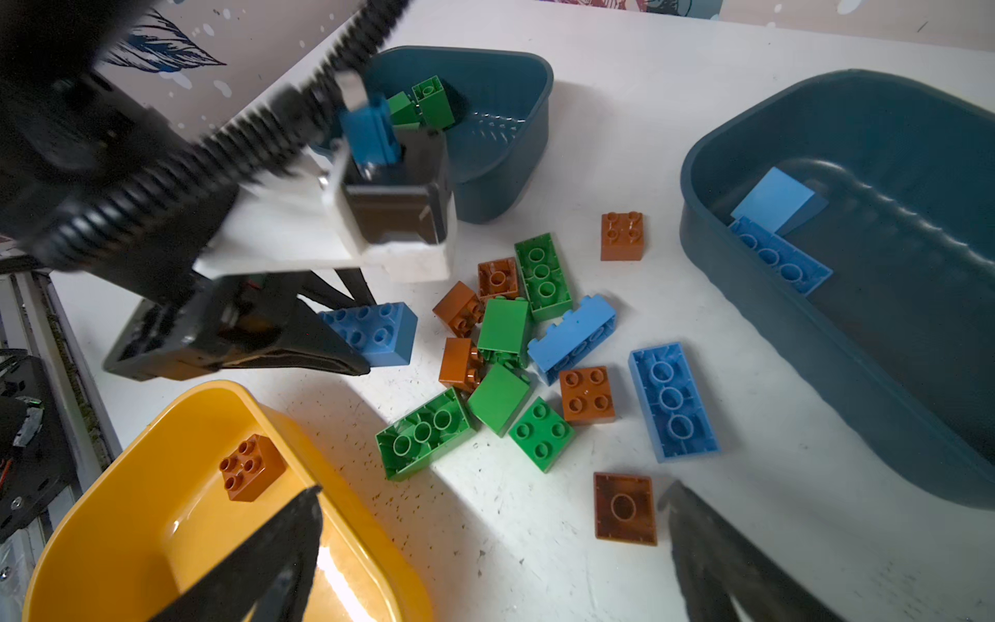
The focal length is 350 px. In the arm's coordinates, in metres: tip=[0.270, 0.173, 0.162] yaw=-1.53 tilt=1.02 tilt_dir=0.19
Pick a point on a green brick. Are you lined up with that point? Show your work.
Green brick: pixel (420, 439)
Going straight down, the gripper lands at: (548, 517)
Error right in the image ≈ -0.083 m
Error up in the image ≈ 0.044 m
Image right, in the arm's axes = (cos(yaw), sin(yaw)) = (cos(-1.53), sin(-1.53)) = (0.041, -0.999)
Image up, in the arm's axes = (-sin(yaw), cos(yaw)) = (0.999, 0.041)
Move = error right × image right + error up × image up = -0.083 × (0.041, -0.999) + 0.044 × (0.999, 0.041) = (0.041, 0.085) m
Goal = tip + move = (0.270, 0.173) + (0.041, 0.085) = (0.311, 0.258) m
Distance to move = √(0.041² + 0.085²) = 0.094 m
Lined up (within 0.02 m)? 0.094 ≥ 0.02, so no
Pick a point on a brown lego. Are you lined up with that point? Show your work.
Brown lego: pixel (623, 493)
Going straight down, the gripper lands at: (548, 517)
Error right in the image ≈ 0.046 m
Error up in the image ≈ 0.010 m
Image right, in the arm's axes = (cos(yaw), sin(yaw)) = (cos(-1.53), sin(-1.53)) = (0.041, -0.999)
Image up, in the arm's axes = (-sin(yaw), cos(yaw)) = (0.999, 0.041)
Move = error right × image right + error up × image up = 0.046 × (0.041, -0.999) + 0.010 × (0.999, 0.041) = (0.012, -0.046) m
Goal = tip + move = (0.270, 0.173) + (0.012, -0.046) = (0.282, 0.127) m
Distance to move = √(0.012² + (-0.046)²) = 0.048 m
Lined up (within 0.02 m)? 0.048 ≥ 0.02, so no
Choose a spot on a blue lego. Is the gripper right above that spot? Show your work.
Blue lego: pixel (682, 435)
Going straight down, the gripper lands at: (548, 517)
Error right in the image ≈ 0.086 m
Error up in the image ≈ 0.039 m
Image right, in the arm's axes = (cos(yaw), sin(yaw)) = (cos(-1.53), sin(-1.53)) = (0.041, -0.999)
Image up, in the arm's axes = (-sin(yaw), cos(yaw)) = (0.999, 0.041)
Move = error right × image right + error up × image up = 0.086 × (0.041, -0.999) + 0.039 × (0.999, 0.041) = (0.042, -0.084) m
Goal = tip + move = (0.270, 0.173) + (0.042, -0.084) = (0.312, 0.089) m
Distance to move = √(0.042² + (-0.084)²) = 0.094 m
Lined up (within 0.02 m)? 0.094 ≥ 0.02, so no
